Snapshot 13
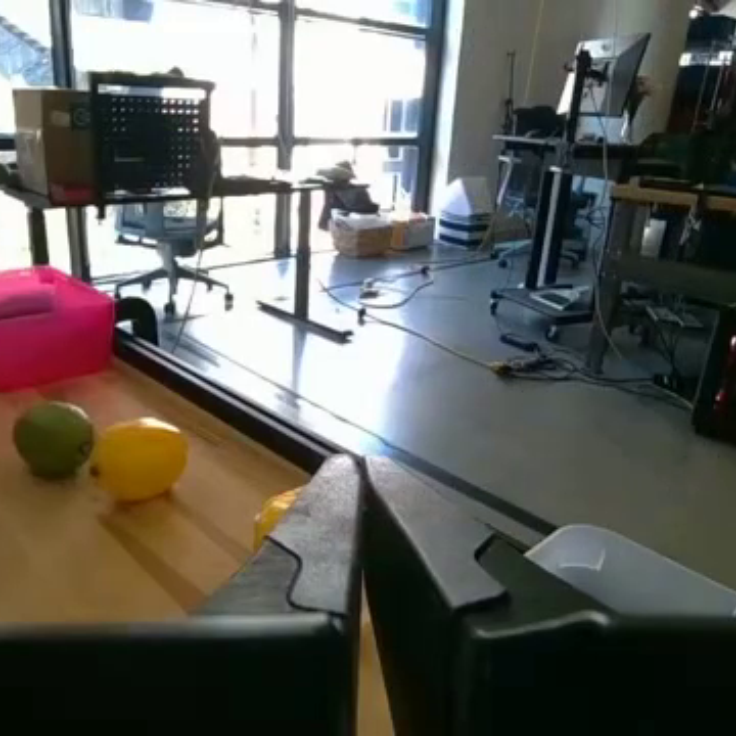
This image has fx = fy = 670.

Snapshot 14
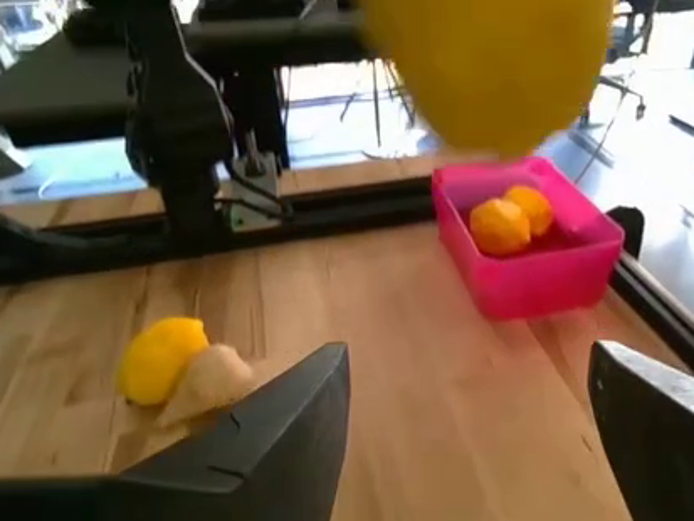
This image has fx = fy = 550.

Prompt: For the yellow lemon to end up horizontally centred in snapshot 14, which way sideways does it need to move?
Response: Right.

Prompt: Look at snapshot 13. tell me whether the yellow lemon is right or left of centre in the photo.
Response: Left.

